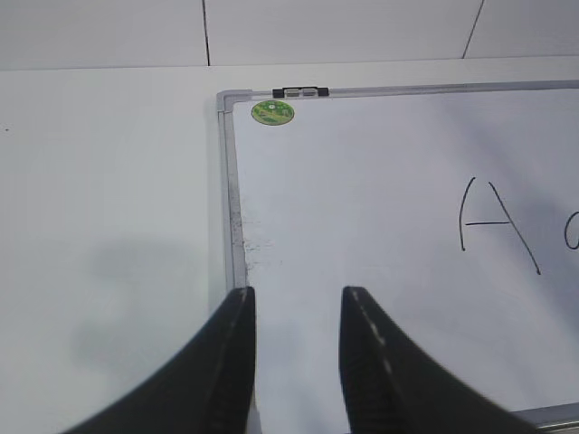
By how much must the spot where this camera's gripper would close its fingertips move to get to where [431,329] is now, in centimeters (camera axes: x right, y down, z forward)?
(11.2, 6.9, 24.5)

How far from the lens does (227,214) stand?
0.44m

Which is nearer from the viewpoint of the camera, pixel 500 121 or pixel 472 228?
pixel 472 228

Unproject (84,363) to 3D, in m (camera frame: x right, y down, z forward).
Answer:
(-0.153, 0.121, 0.334)

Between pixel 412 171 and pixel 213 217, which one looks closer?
pixel 213 217

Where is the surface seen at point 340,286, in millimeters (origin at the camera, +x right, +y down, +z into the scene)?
(44, 74, 390)

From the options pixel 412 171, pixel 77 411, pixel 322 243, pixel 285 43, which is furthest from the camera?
pixel 285 43

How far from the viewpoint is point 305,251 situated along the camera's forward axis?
1.358ft

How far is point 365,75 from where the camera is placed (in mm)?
646

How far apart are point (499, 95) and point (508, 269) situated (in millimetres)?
310

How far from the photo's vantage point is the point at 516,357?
351 millimetres

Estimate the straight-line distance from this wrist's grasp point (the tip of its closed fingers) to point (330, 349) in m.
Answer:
0.24

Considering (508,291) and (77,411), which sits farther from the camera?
(508,291)

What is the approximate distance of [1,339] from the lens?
34.5 centimetres

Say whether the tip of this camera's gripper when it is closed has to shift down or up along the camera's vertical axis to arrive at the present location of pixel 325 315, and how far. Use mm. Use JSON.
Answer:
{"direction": "down", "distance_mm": 59}

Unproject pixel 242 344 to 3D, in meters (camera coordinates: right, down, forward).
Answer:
(-0.010, 0.030, 0.094)

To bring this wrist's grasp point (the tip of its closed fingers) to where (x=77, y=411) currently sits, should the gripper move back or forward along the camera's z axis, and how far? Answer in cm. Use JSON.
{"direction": "forward", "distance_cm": 19.1}

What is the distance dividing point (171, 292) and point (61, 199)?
0.546 feet

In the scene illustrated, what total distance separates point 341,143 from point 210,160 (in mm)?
156

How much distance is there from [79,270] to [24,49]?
0.38 m

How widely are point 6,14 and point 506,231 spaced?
64.1 centimetres

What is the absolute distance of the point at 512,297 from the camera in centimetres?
39.0

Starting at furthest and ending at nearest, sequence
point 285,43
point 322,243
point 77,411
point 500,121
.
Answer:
point 285,43, point 500,121, point 322,243, point 77,411

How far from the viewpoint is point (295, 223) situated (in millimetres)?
438

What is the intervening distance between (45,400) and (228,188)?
242mm

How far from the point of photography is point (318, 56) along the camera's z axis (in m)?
0.66

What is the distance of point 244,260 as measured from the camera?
1.326 feet
